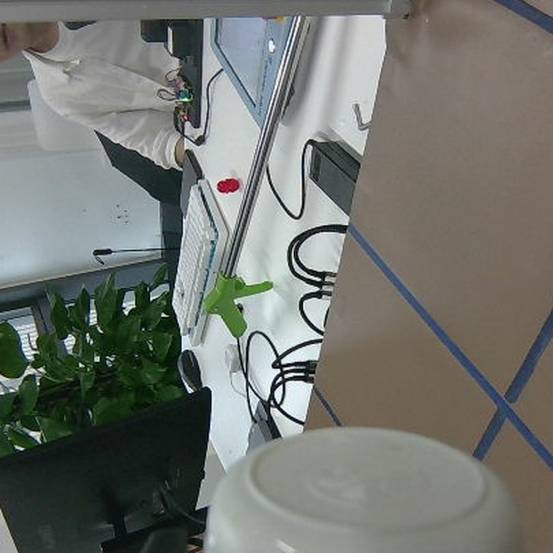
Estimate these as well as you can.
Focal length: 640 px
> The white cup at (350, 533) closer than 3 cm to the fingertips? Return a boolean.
false
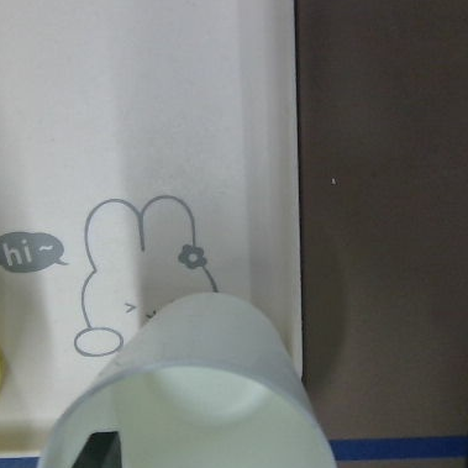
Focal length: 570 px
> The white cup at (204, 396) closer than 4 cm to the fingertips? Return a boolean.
false
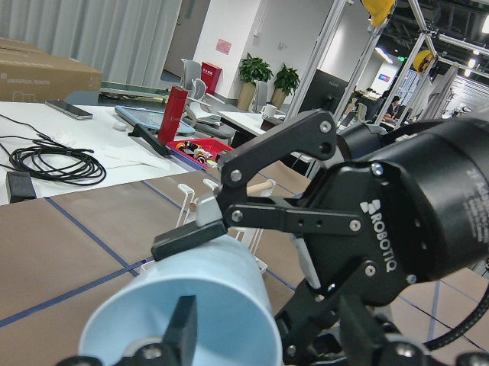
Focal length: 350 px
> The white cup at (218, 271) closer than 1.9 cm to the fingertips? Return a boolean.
false
